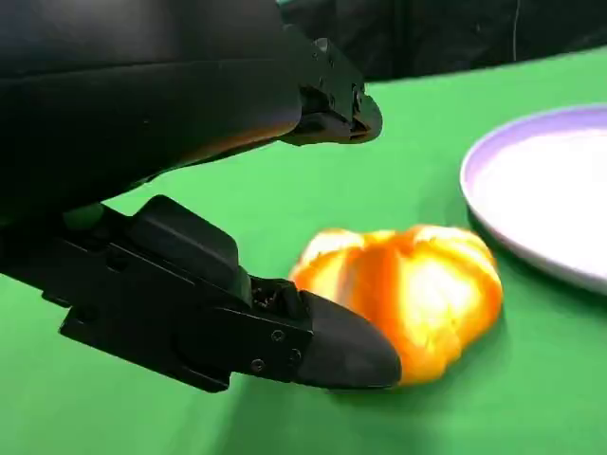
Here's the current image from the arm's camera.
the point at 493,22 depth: 0.718 meters
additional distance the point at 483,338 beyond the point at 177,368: 0.084 meters
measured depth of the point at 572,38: 0.722 meters
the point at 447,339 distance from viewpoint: 0.145 meters
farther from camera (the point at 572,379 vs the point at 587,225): the point at 587,225
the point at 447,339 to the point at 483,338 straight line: 0.040 meters
